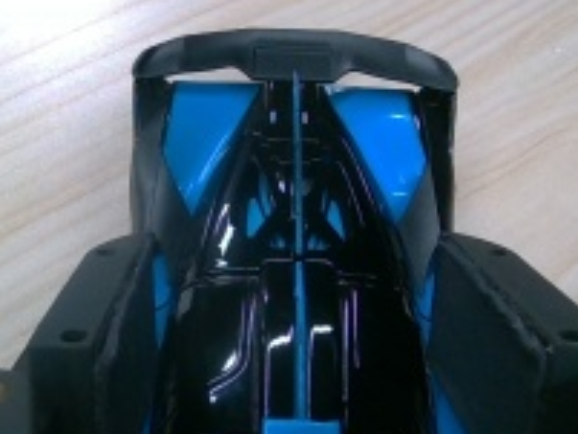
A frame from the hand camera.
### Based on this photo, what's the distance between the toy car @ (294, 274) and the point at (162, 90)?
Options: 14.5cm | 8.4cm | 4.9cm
4.9cm

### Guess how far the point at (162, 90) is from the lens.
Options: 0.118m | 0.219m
0.118m

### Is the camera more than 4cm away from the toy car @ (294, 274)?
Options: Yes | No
Yes

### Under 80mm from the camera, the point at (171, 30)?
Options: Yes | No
No

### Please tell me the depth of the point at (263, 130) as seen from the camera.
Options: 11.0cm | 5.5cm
11.0cm

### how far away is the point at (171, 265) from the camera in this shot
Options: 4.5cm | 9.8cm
9.8cm

